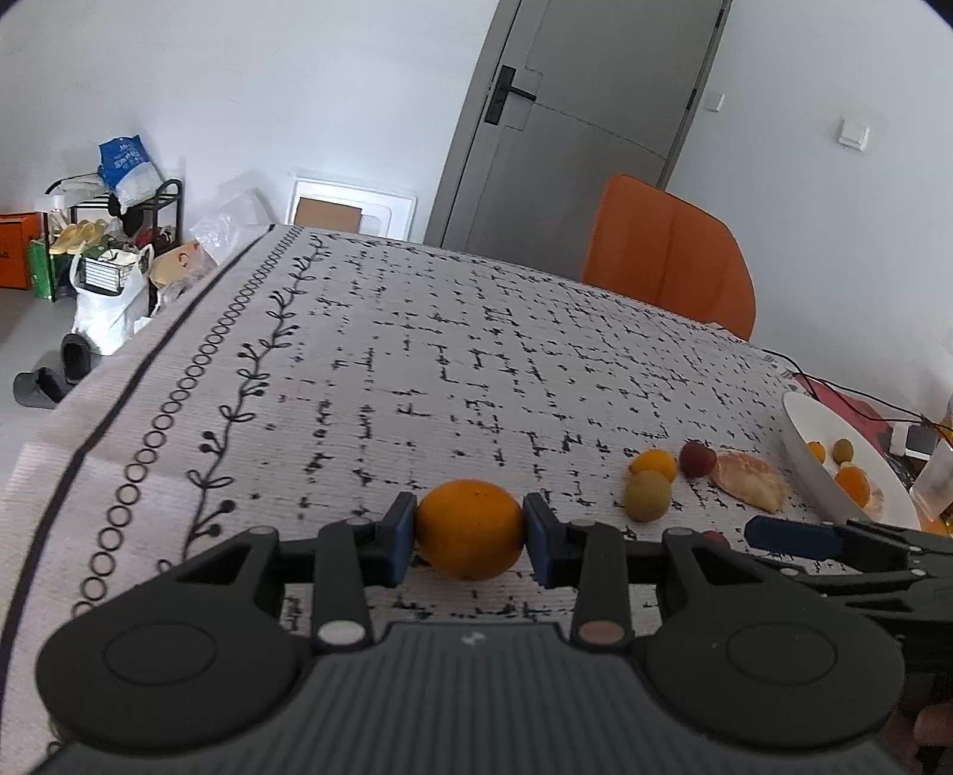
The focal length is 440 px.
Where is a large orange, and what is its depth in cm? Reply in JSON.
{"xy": [469, 529], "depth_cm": 12.7}
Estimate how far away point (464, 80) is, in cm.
129.9
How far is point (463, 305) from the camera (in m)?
0.362
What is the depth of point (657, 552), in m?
0.093
